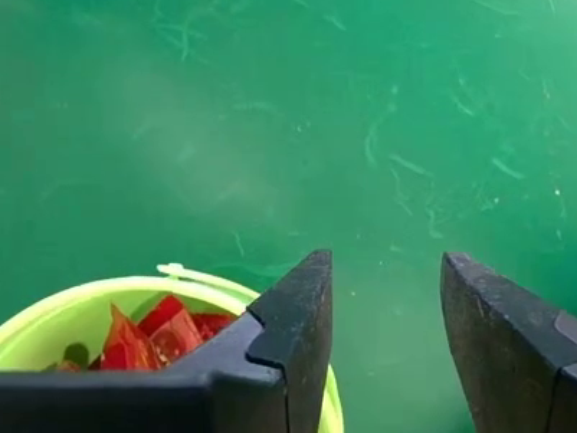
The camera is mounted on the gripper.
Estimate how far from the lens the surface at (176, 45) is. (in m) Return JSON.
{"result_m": 0.289}
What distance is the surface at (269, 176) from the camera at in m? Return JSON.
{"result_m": 0.291}
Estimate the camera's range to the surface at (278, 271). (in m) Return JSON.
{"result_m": 0.293}
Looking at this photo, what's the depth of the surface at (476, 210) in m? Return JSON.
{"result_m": 0.287}
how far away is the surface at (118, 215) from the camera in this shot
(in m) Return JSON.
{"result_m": 0.294}
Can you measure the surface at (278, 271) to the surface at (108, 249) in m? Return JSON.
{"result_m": 0.101}
